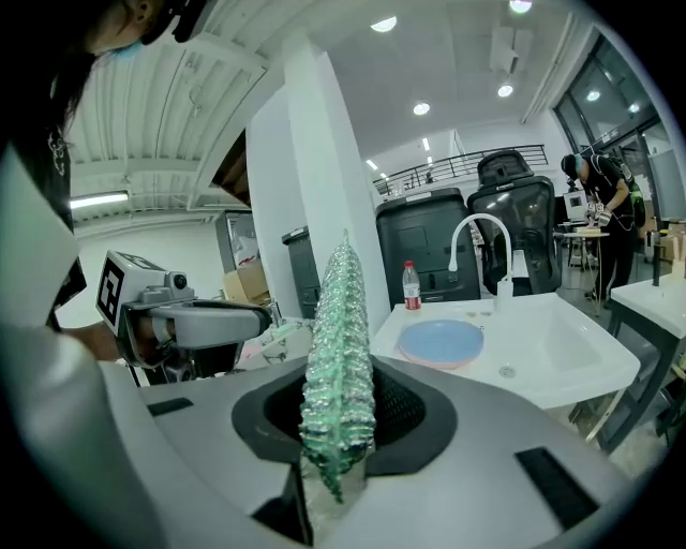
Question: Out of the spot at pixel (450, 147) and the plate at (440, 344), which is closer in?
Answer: plate at (440, 344)

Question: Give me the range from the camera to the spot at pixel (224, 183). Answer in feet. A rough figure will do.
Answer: 7

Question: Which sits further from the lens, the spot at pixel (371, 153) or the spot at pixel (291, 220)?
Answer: spot at pixel (371, 153)

